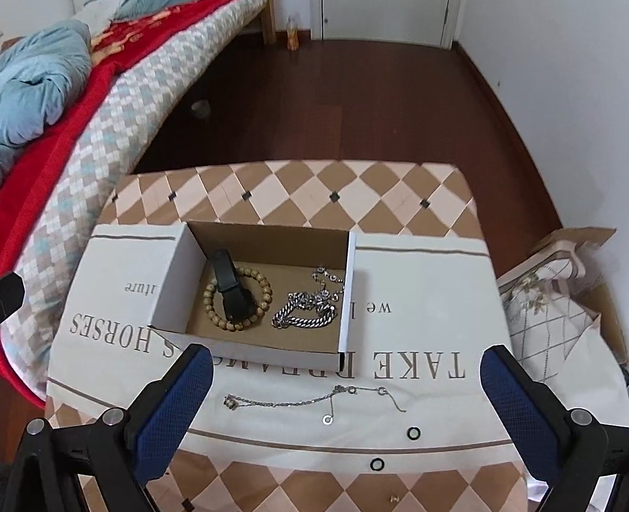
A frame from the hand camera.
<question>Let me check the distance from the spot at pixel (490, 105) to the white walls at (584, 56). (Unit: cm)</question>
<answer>74.7 centimeters</answer>
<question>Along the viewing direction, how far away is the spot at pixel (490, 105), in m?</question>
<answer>1.285 meters</answer>
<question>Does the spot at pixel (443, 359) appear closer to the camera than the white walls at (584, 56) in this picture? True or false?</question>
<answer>True</answer>
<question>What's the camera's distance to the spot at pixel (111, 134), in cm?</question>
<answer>54.6 centimeters</answer>
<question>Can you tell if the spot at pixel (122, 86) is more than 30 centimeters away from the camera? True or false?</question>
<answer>True</answer>
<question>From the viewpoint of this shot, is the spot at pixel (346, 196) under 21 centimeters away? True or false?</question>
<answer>False</answer>
